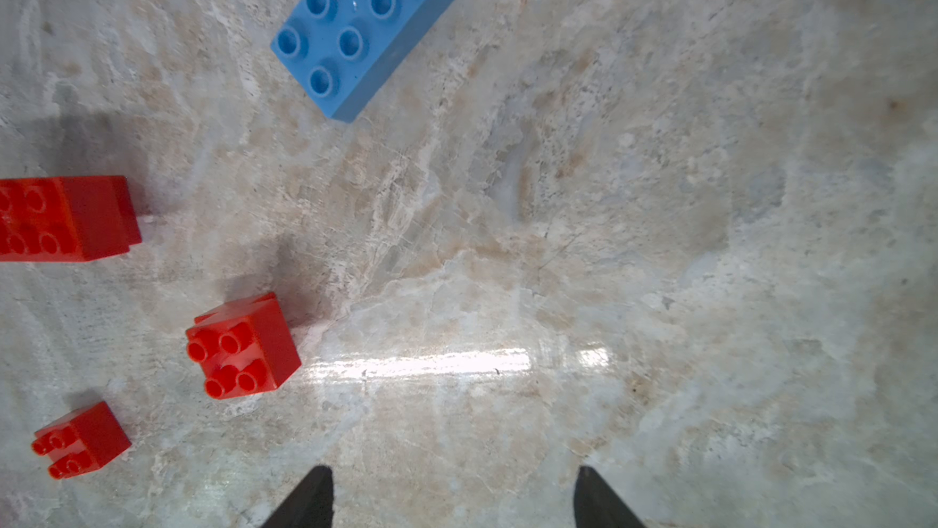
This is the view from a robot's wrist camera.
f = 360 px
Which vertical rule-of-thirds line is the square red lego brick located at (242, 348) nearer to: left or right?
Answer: left
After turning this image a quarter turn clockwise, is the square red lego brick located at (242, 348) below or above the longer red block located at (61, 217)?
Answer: below
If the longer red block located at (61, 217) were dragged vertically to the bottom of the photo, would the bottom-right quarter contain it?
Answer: no
